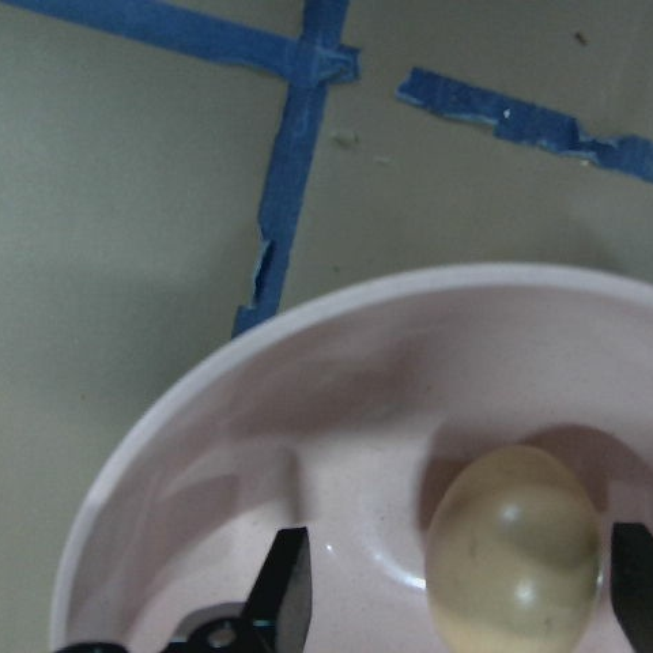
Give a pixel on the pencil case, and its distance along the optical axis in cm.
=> Can't see any pencil case
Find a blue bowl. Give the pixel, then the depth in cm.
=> No blue bowl in this image
